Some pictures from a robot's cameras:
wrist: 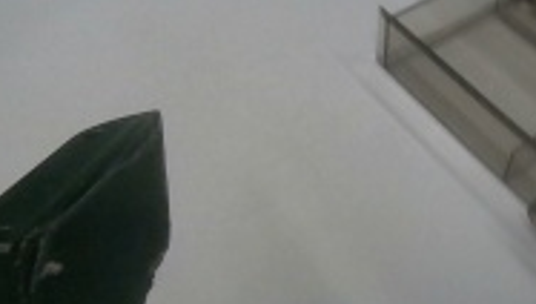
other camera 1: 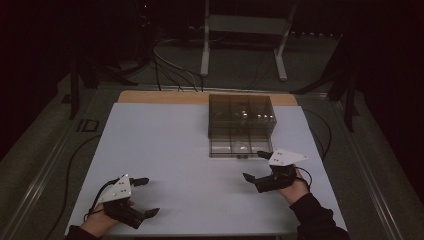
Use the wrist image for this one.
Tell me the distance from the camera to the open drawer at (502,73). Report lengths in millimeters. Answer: Approximately 258mm.
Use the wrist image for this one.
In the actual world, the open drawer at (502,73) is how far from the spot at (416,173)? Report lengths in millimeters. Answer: Best guess: 69mm.
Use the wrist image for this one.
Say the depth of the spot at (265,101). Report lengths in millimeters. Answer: The camera is 258mm from the spot at (265,101).
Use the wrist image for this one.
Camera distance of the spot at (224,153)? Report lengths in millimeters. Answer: The camera is 243mm from the spot at (224,153).
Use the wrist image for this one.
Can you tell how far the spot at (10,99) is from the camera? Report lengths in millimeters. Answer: Its depth is about 269mm.
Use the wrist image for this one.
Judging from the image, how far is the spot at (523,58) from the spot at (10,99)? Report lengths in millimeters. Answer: 217mm or so.
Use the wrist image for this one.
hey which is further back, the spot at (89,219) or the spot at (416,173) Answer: I'd go with the spot at (416,173).
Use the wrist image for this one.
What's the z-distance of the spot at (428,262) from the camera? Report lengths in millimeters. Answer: Around 206mm.
